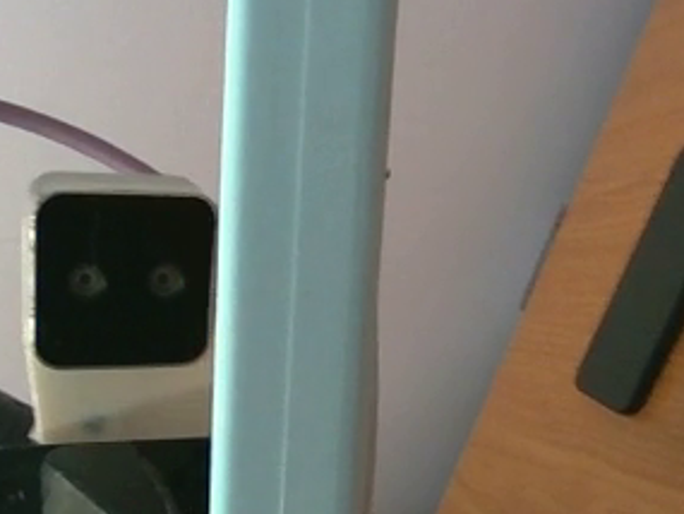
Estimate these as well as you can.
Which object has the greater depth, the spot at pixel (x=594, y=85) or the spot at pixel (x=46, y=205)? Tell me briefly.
The farther one is the spot at pixel (x=594, y=85).
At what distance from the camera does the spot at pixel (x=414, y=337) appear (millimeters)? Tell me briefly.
Roughly 733 millimeters.
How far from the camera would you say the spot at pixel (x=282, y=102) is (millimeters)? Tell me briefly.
About 64 millimeters.
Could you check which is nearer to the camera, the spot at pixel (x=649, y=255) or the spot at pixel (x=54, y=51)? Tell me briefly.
The spot at pixel (x=649, y=255) is nearer.
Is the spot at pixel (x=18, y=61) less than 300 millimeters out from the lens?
No.
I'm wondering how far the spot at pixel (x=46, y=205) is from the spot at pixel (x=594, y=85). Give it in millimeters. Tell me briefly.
Approximately 625 millimeters.
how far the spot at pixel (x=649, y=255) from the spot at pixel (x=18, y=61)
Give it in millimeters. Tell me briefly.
approx 434 millimeters
